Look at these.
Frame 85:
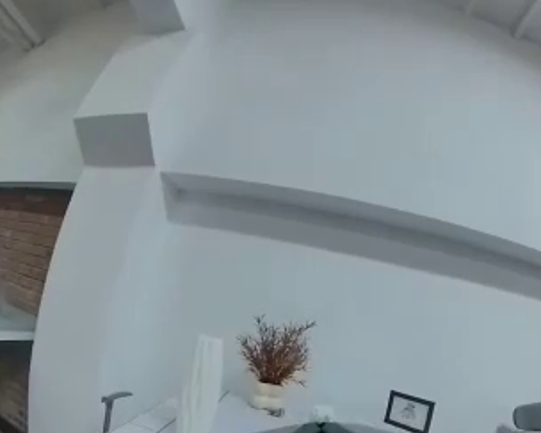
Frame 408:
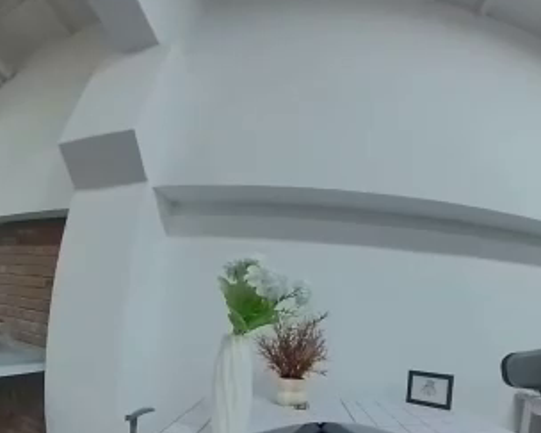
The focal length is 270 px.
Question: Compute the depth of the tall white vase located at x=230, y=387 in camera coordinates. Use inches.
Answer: 15.7 in.

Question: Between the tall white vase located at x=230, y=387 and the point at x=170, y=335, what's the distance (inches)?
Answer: 28.1 in.

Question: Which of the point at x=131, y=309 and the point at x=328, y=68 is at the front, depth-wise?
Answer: The point at x=131, y=309.

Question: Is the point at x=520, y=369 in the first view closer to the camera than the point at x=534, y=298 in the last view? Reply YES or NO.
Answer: YES.

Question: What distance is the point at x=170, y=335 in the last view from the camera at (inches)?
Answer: 39.5 in.

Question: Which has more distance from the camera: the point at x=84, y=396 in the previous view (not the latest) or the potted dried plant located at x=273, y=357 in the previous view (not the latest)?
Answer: The point at x=84, y=396 in the previous view (not the latest).

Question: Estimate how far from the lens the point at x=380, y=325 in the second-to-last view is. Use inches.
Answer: 34.5 in.

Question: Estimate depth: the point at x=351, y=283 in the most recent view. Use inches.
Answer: 38.2 in.

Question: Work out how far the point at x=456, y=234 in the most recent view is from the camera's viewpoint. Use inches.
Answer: 38.8 in.

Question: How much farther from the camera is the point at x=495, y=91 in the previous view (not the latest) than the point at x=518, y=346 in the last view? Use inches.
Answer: 13.5 in.

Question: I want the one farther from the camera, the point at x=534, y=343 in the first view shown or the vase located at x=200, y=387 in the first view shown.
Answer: The point at x=534, y=343 in the first view shown.

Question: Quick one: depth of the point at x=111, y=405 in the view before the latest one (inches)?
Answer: 25.2 in.

